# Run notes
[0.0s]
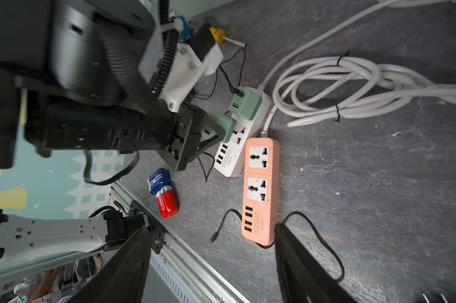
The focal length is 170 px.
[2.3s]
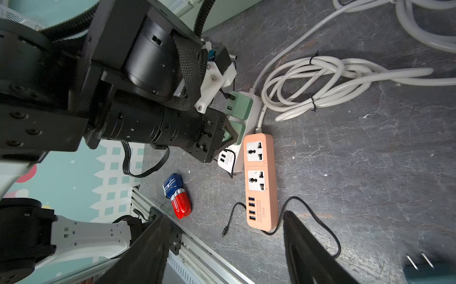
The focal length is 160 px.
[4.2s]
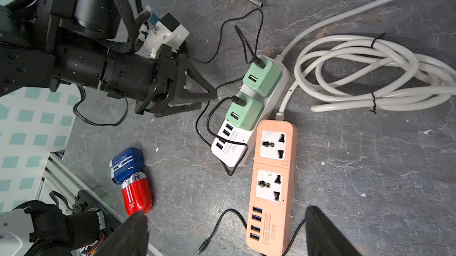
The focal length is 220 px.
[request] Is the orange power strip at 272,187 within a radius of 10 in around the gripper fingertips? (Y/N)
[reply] Y
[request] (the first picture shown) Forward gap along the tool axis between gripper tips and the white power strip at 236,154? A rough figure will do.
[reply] Close to 8 in.
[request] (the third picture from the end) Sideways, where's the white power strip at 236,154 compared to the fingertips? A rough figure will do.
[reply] My estimate is 2 in right.
